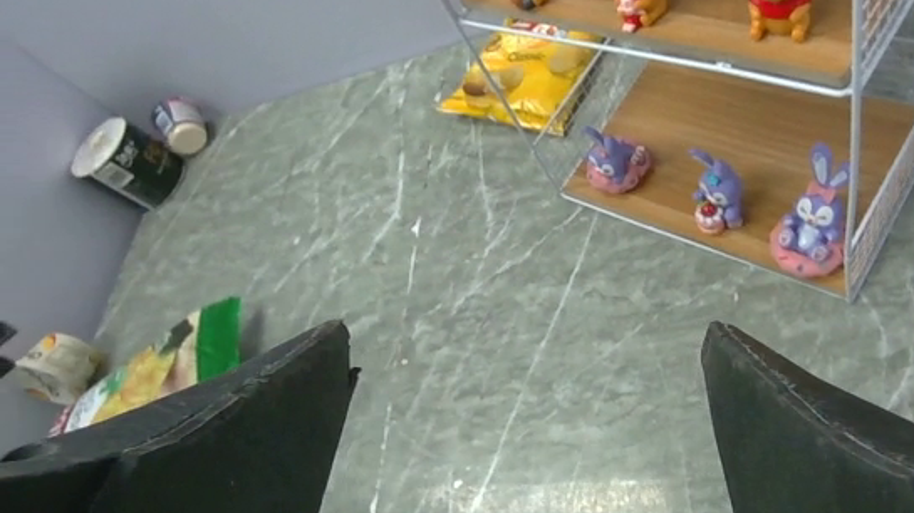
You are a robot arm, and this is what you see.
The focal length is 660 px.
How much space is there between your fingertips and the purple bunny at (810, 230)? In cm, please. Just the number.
42.7
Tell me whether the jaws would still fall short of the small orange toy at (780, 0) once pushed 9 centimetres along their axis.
yes
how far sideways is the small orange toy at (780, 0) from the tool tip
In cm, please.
right by 12.1
